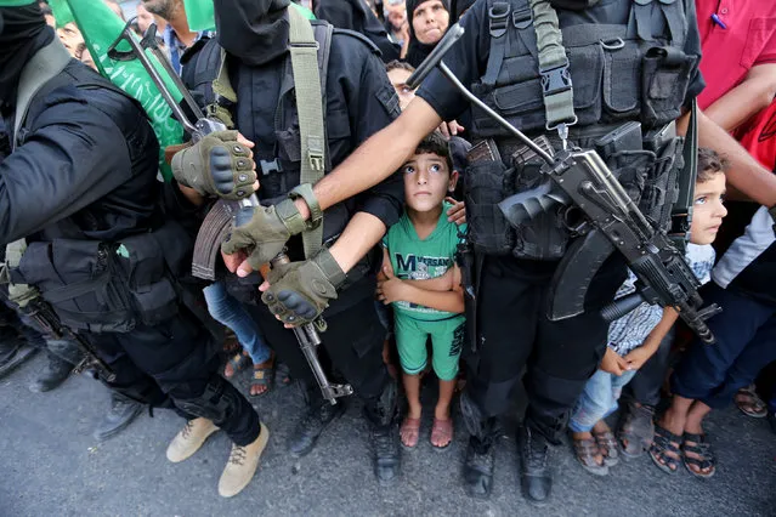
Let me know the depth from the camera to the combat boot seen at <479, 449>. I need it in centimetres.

It's 139.5 centimetres away.

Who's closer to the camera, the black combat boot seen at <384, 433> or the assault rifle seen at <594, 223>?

The assault rifle, I think.

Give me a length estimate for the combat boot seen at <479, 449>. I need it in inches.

I'd say 12.4 inches.

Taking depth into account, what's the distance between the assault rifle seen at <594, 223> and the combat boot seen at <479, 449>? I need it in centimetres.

roughly 80.0 centimetres

